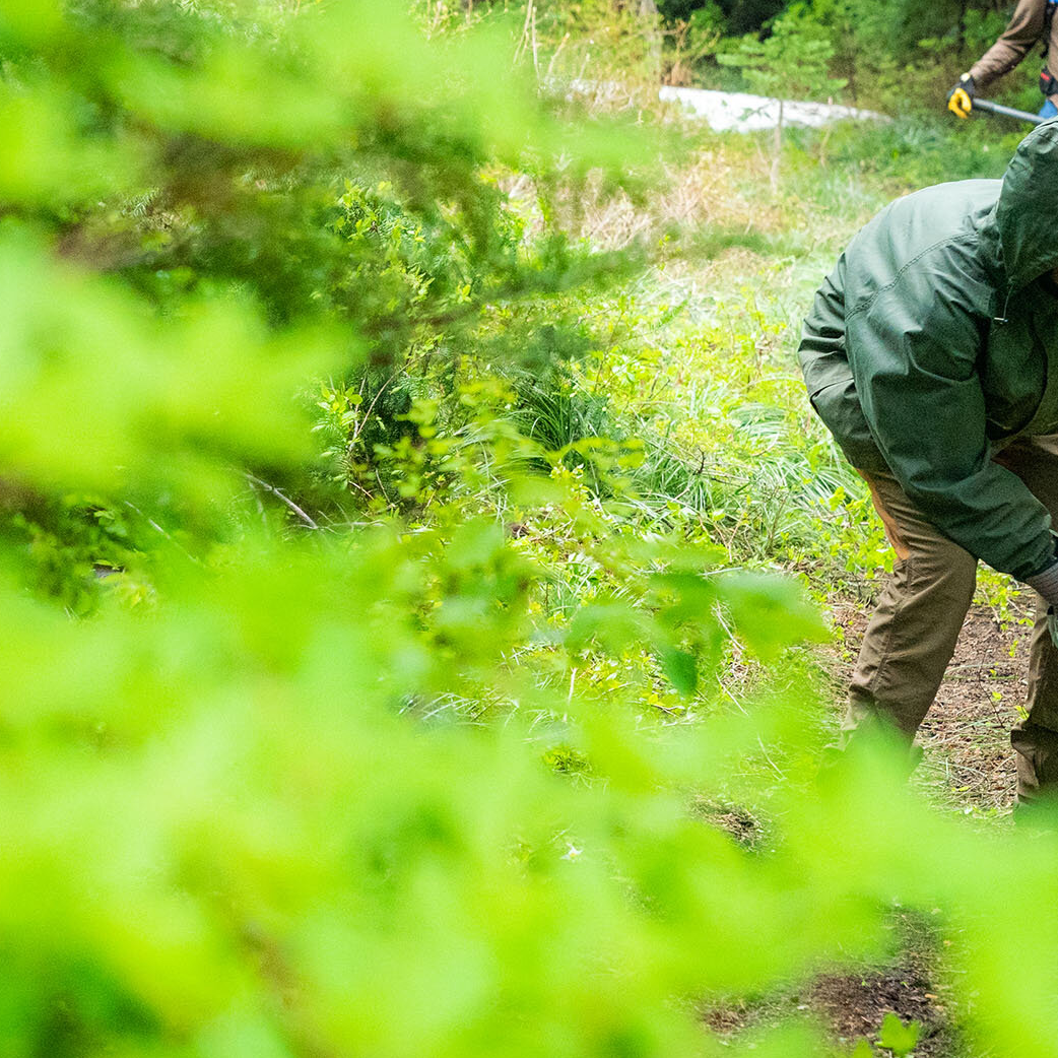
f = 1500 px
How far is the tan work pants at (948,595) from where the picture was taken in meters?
In this image, the depth of the tan work pants at (948,595) is roughly 2.74 m.
